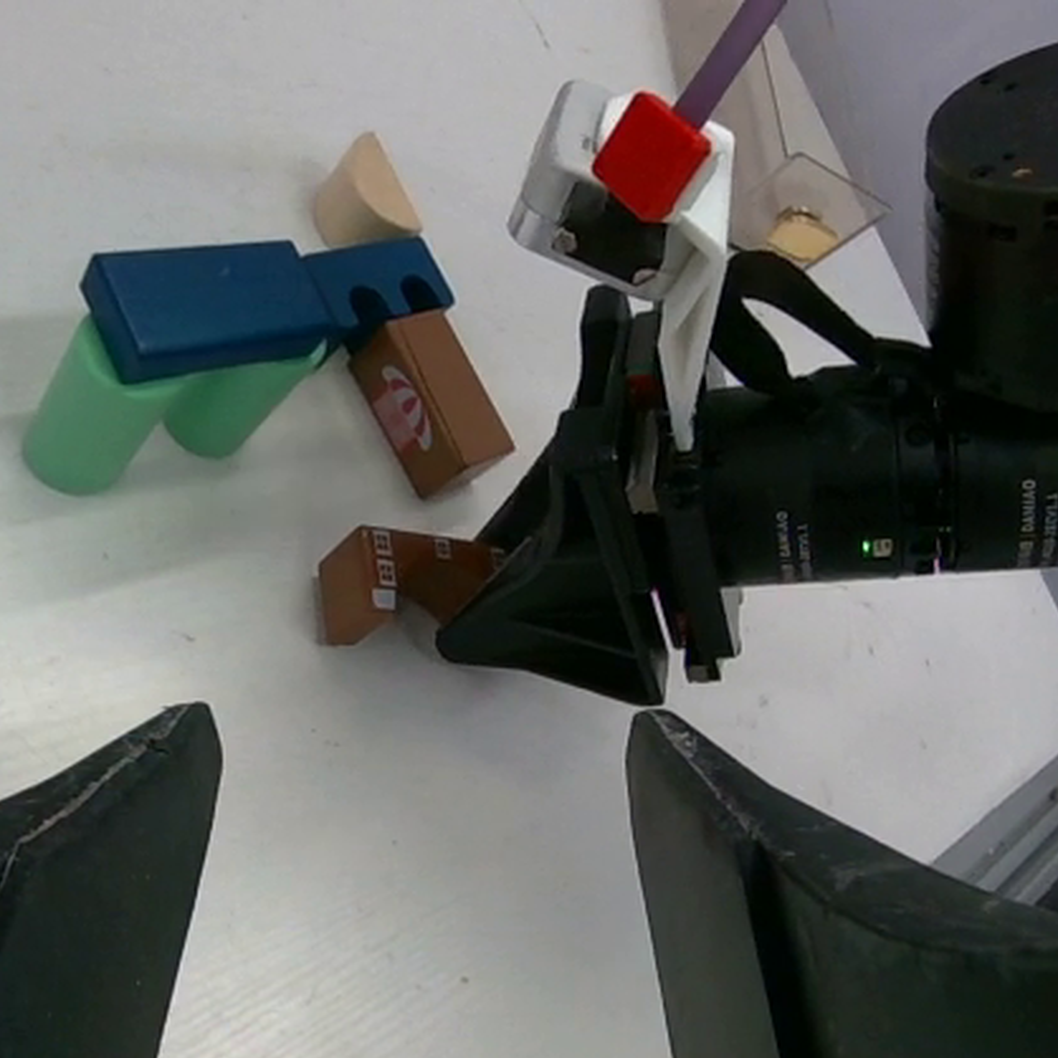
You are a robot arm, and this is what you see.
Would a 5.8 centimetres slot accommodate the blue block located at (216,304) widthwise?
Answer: yes
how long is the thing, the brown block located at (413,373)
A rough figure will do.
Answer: 6 centimetres
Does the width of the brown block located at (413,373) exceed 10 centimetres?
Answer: no
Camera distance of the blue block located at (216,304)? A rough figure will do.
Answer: 26 centimetres
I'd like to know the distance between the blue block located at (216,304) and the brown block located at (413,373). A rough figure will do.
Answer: 11 centimetres
